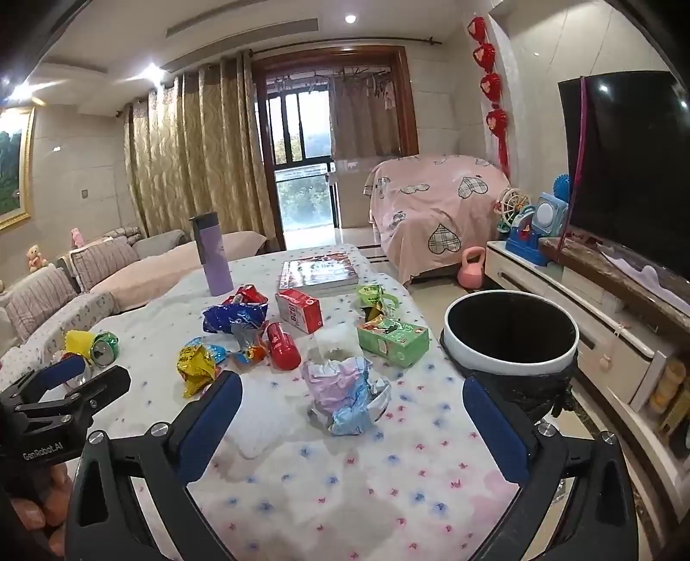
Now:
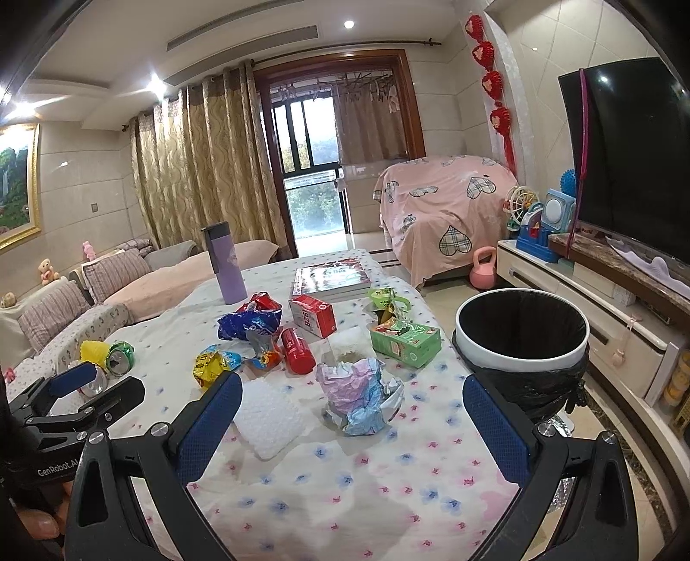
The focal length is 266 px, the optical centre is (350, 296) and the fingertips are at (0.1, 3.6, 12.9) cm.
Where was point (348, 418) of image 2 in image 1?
[334, 417]
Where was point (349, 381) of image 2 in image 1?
[336, 380]
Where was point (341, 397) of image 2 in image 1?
[327, 396]
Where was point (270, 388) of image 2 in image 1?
[255, 384]
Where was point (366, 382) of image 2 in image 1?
[353, 381]
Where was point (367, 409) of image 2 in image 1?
[354, 409]
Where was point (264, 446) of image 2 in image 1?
[249, 444]
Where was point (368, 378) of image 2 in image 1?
[356, 377]
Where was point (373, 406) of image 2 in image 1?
[360, 405]
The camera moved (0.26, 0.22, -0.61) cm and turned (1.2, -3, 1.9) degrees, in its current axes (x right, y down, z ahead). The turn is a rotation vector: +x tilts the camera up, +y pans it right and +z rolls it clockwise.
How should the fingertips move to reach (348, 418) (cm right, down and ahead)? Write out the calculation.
Match in image 1: (334, 417)
Lens distortion: small
Corrected for the turn = (334, 417) rotated by (-1.2, 3, -1.9) degrees = (352, 424)
Disparity in y = 424 - 418 = 6 px, too small to triangulate
Depth by eye ≈ 21.4 cm
Right of the camera ≈ -0.2 cm
Down from the camera ≈ 10.6 cm
Offset = (right, down, depth) - fingertips = (-0.2, 10.6, 21.4) - (0.1, 3.6, 12.9) = (-0.3, 7.0, 8.5) cm
Between the fingers? no
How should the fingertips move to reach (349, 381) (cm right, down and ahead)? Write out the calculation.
Match in image 1: (336, 380)
Lens distortion: small
Corrected for the turn = (336, 380) rotated by (-1.2, 3, -1.9) degrees = (353, 386)
Disparity in y = 386 - 381 = 5 px, too small to triangulate
Depth by eye ≈ 22.1 cm
Right of the camera ≈ -0.1 cm
Down from the camera ≈ 7.3 cm
Offset = (right, down, depth) - fingertips = (-0.1, 7.3, 22.1) - (0.1, 3.6, 12.9) = (-0.2, 3.7, 9.2) cm
Between the fingers? no
